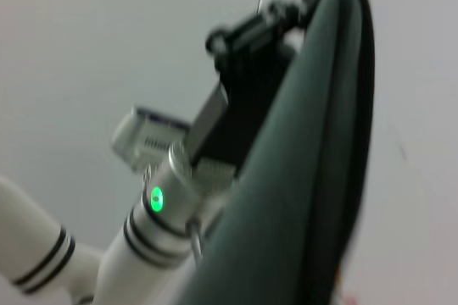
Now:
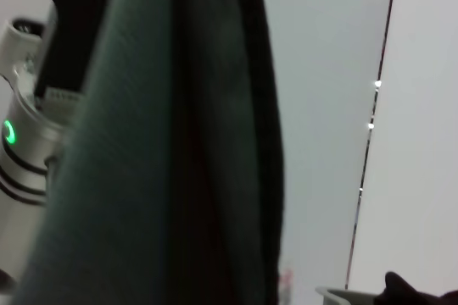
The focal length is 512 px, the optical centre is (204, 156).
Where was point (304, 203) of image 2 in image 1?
[447, 249]
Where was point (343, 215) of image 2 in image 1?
out of view
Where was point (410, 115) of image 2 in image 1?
out of view
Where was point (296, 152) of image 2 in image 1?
[434, 192]
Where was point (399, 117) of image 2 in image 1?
out of view
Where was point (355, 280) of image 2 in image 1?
out of view
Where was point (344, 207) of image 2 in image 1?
out of view
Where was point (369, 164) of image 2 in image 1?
out of view
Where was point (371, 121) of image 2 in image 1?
out of view
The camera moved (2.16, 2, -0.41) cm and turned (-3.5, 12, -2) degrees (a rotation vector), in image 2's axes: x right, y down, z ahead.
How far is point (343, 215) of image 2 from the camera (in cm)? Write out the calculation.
Match in image 1: out of view, so can't triangulate
Depth ≈ 77.7 cm
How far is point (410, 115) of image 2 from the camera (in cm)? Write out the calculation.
Match in image 1: out of view, so can't triangulate
Depth ≈ 70.5 cm
